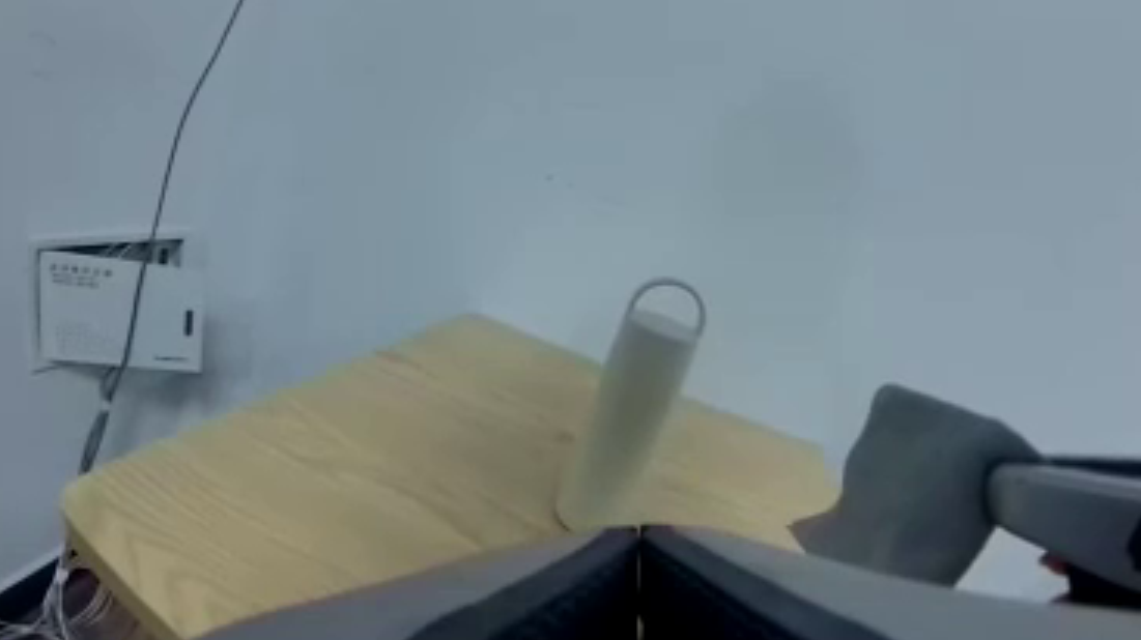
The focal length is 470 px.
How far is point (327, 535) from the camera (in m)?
0.244
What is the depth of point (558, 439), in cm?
46.6
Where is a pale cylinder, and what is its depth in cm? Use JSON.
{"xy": [642, 402], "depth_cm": 32.0}
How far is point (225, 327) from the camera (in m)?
0.806
